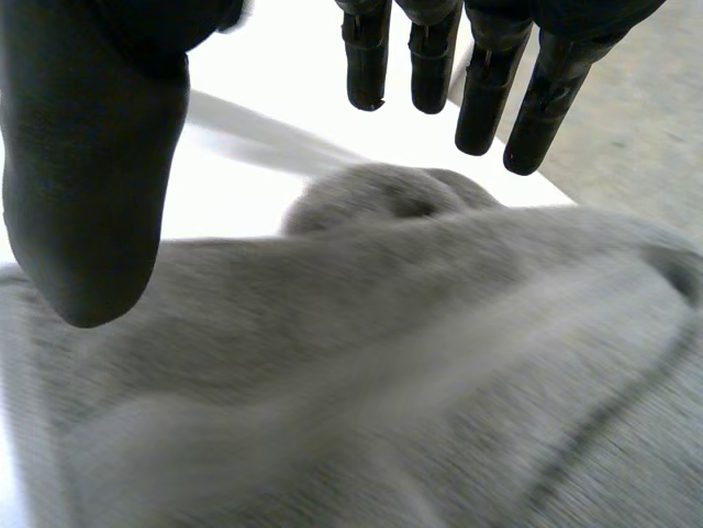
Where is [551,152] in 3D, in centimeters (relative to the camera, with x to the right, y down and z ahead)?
(33.9, -17.9, 71.4)

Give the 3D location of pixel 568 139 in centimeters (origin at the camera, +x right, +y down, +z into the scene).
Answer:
(35.7, -19.6, 69.4)

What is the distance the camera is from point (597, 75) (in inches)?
26.09

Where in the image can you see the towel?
[385, 375]

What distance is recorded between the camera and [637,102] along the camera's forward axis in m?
0.616

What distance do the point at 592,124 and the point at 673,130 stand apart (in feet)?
0.366

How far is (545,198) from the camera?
0.633 metres

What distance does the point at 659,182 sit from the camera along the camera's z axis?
588 millimetres

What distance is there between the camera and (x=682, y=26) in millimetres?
576

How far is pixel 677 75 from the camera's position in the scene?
22.77 inches

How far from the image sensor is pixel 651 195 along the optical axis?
1.950 feet

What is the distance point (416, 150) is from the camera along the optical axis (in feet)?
1.955

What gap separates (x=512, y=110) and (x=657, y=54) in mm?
226
